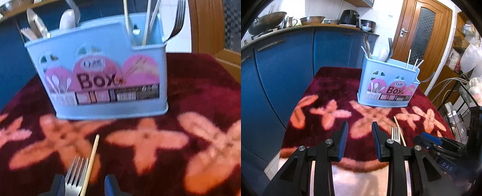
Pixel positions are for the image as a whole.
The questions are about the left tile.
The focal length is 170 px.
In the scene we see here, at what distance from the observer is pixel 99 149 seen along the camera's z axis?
0.199 metres

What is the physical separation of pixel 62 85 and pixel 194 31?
1.441 m

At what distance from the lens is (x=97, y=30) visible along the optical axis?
0.190 m

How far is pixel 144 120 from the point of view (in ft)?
0.805

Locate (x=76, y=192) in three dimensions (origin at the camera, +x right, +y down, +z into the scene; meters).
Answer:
(-0.043, 0.096, 0.149)

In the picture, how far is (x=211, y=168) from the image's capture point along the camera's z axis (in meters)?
0.156

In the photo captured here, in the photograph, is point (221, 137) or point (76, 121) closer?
point (221, 137)

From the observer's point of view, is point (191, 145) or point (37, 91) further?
point (37, 91)

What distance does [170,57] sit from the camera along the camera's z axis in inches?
17.55

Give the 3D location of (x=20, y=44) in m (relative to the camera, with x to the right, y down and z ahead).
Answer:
(-0.388, -0.245, 0.587)

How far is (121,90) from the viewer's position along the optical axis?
0.775 feet

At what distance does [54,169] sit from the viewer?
17.8cm

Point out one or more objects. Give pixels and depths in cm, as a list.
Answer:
- red flowered blanket [220, 110]: 24.7 cm
- blue utensil box [99, 77]: 22.4 cm
- fork [75, 179]: 16.2 cm

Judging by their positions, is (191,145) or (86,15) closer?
(191,145)

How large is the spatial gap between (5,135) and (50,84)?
0.130 m

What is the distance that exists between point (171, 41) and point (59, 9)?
1.145 metres

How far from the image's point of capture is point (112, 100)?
24.5 centimetres

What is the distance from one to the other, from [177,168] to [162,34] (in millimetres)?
171
